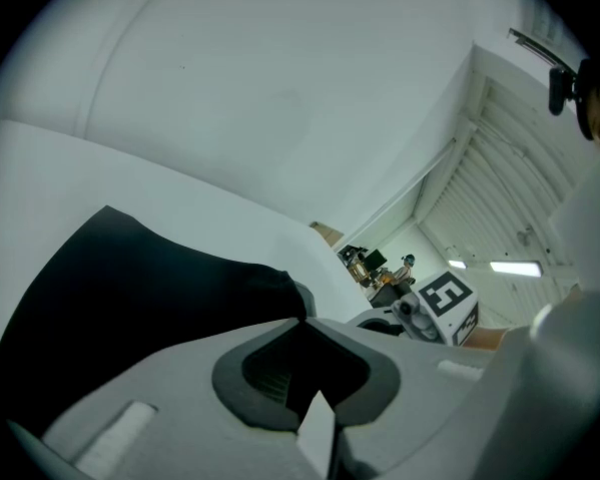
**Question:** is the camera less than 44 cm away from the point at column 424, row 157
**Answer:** No

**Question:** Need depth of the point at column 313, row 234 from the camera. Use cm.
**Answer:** 64.7 cm

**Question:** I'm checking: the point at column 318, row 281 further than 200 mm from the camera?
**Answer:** Yes

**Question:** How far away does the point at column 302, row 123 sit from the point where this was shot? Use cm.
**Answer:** 42.6 cm

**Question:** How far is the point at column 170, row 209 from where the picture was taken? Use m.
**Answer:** 0.217 m

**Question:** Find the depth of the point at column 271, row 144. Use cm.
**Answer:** 44.0 cm

